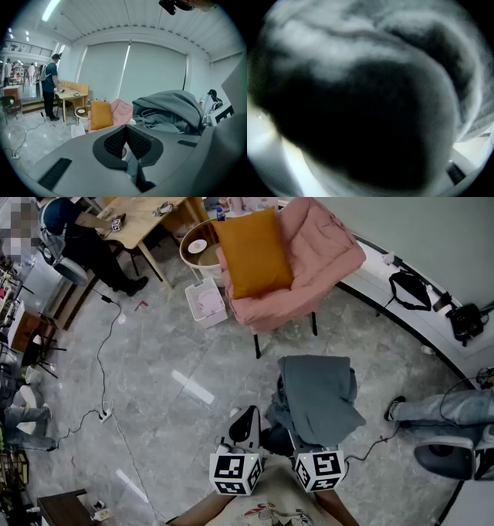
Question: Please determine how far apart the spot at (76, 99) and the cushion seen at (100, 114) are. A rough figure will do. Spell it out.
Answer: five feet

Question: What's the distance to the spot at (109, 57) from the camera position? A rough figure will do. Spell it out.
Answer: five feet

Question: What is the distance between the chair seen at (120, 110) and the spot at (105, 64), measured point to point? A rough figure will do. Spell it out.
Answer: five feet

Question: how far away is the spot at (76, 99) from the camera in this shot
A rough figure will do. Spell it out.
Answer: five feet

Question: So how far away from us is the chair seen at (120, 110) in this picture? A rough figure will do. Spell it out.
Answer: four feet

